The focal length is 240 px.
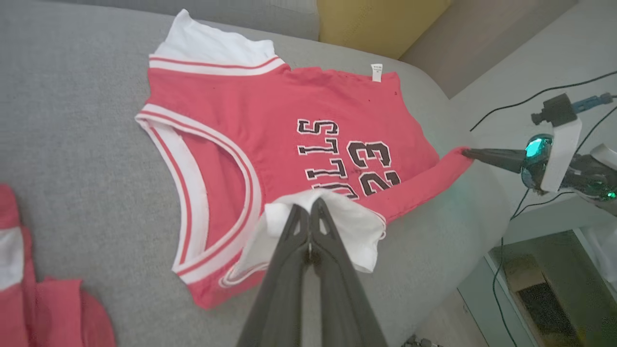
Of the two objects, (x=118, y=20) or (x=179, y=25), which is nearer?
(x=118, y=20)

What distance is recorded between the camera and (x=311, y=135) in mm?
293

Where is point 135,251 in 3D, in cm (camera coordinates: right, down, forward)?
(-12.8, 5.0, 17.1)

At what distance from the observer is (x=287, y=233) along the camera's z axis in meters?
0.09

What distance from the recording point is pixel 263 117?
0.27m

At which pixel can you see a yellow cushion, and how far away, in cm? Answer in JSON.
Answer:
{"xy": [376, 24], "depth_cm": 59.8}

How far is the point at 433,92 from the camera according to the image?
1.974 feet

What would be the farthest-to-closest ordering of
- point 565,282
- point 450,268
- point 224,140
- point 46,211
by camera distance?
1. point 565,282
2. point 450,268
3. point 224,140
4. point 46,211

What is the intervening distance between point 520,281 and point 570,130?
2.264 ft

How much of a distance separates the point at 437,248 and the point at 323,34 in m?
0.63

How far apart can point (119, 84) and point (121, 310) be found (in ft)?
0.65

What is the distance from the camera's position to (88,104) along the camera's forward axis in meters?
0.20

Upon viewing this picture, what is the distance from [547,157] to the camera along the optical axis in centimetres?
29.4

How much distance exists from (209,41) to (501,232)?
0.67m

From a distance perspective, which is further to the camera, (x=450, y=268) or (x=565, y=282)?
(x=565, y=282)

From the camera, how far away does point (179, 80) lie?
23.7cm

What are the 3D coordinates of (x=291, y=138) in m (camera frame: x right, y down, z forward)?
(-0.020, -0.054, 0.275)

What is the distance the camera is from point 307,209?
0.10 meters
